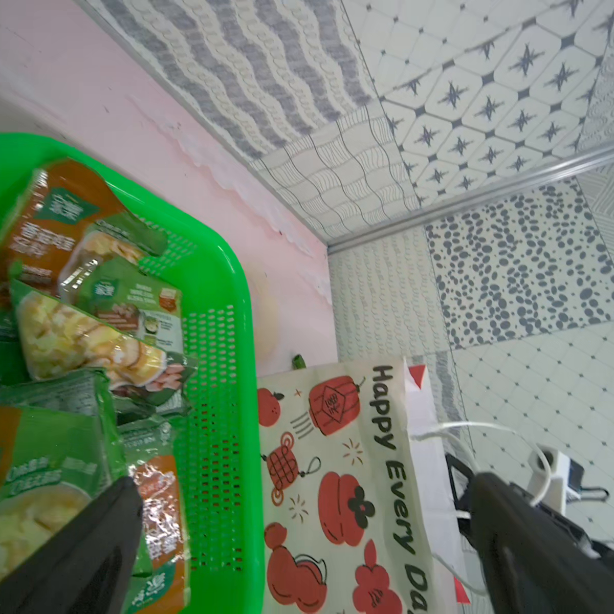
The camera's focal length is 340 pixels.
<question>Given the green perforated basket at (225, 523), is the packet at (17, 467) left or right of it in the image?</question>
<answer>left</answer>
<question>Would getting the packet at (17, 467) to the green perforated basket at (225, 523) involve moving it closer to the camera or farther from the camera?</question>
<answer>farther</answer>
